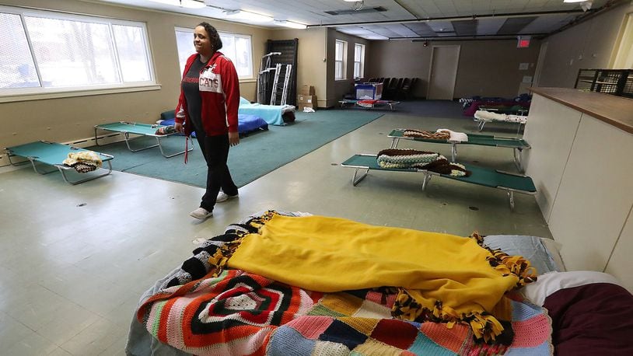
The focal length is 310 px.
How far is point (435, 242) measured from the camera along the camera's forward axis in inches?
64.0

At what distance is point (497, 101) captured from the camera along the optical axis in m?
8.08

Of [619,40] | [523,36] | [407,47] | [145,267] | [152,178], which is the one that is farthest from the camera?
[407,47]

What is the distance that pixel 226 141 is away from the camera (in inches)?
110

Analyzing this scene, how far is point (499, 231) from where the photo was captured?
2.62 metres

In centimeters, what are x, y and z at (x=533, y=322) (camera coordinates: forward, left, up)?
(113, -79, -53)

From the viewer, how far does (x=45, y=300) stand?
185 cm

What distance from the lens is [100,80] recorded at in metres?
5.55

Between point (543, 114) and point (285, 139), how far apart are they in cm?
393

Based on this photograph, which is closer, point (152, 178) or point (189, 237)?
point (189, 237)

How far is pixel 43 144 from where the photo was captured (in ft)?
14.6

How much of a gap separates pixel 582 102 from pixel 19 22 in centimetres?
673

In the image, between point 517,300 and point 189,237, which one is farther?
point 189,237

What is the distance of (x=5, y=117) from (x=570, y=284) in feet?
20.5

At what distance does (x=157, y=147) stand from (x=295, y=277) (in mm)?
4798

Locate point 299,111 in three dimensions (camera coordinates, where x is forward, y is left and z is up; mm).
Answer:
(9484, 532, 2023)

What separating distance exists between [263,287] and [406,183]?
8.90 ft

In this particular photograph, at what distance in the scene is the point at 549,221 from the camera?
2648 millimetres

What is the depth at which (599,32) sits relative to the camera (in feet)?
18.4

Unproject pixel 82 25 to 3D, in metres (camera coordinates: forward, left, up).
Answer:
(5.13, 3.86, 2.52)

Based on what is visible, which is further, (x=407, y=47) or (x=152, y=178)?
(x=407, y=47)

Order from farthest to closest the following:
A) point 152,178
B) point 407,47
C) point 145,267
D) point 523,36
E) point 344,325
point 407,47 > point 523,36 > point 152,178 > point 145,267 > point 344,325

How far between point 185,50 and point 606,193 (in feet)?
25.1
